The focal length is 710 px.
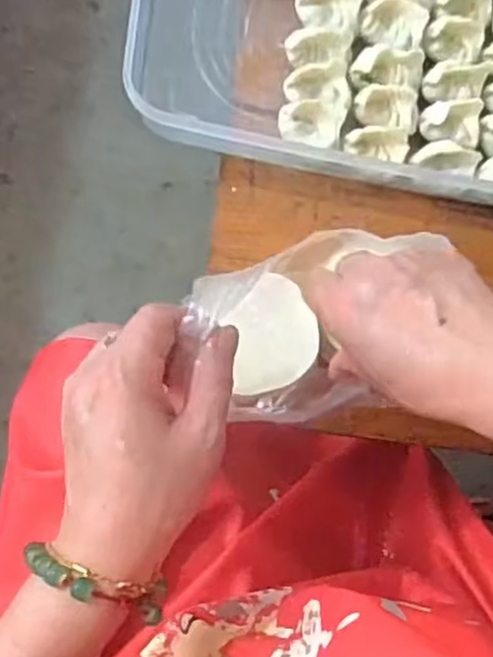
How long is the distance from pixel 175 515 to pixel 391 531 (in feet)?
1.063

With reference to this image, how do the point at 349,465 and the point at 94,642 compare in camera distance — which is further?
the point at 349,465

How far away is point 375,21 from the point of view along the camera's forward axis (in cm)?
54.4

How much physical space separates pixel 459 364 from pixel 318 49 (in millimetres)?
298

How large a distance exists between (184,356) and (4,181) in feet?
2.792

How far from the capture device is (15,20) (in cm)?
114.5

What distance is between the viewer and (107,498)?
11.80 inches

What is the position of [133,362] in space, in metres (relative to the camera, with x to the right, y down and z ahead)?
(-0.048, 0.017, 0.312)

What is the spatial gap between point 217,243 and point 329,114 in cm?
11.4

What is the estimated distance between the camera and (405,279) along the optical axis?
34.4 cm

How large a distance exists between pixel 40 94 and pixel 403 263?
2.993 feet

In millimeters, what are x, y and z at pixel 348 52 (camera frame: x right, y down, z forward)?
(73, -185, 540)

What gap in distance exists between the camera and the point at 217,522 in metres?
0.481

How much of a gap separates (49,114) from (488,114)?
75.7 cm

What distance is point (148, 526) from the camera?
29.9 centimetres

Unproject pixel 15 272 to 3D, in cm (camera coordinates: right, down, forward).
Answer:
(-32.0, -6.6, 106.9)

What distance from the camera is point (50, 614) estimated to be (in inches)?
11.50

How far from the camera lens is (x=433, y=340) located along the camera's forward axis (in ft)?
1.078

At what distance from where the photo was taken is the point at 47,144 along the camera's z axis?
1123mm
